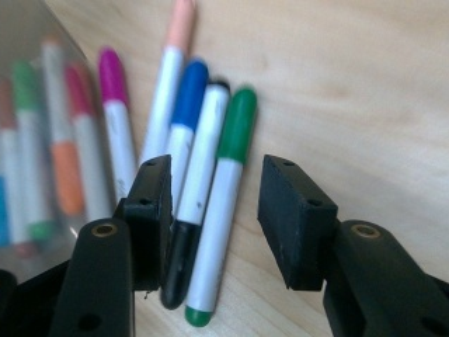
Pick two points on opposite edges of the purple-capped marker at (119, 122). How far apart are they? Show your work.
Physical size ≈ 1.4 cm
Endpoints: (106, 125), (129, 121)
Size in the image = √((129 − 106)² + (125 − 121)²) = 23 px
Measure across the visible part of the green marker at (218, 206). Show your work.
Physical size ≈ 1.4 cm
Endpoints: (208, 204), (233, 209)
Size in the image = √((233 − 208)² + (209 − 204)²) = 25 px
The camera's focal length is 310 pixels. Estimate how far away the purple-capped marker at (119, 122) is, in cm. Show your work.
Depth = focal length × physical size ÷ size in the image = 310 × 1.4 ÷ 23 = 18.9 cm
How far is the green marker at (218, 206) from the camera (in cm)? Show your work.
Depth = focal length × physical size ÷ size in the image = 310 × 1.4 ÷ 25 = 17.4 cm
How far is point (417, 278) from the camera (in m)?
0.057
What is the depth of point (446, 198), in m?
0.150
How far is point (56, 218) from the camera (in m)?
0.193
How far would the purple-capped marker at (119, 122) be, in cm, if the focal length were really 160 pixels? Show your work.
Depth = focal length × physical size ÷ size in the image = 160 × 1.4 ÷ 23 = 9.7 cm
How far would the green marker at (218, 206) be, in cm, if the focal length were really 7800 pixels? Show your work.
Depth = focal length × physical size ÷ size in the image = 7800 × 1.4 ÷ 25 = 436.8 cm
